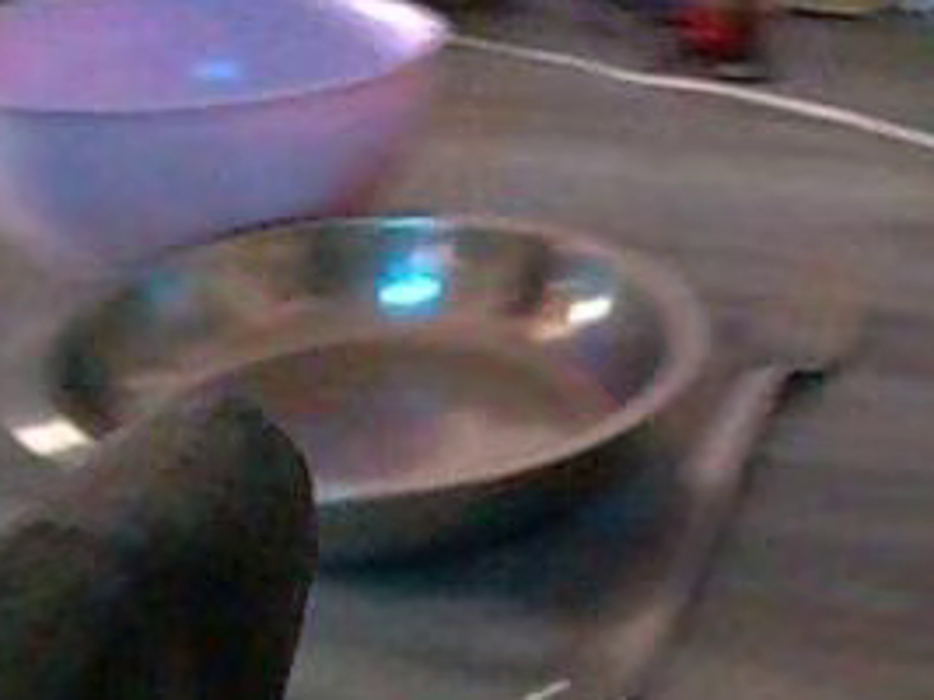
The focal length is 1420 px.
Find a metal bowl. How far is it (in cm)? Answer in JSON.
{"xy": [463, 376], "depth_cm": 31.1}
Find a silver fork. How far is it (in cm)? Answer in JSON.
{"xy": [813, 327], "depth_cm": 34.9}
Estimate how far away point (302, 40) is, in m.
0.41
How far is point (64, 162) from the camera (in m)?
0.32
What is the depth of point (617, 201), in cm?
43.2
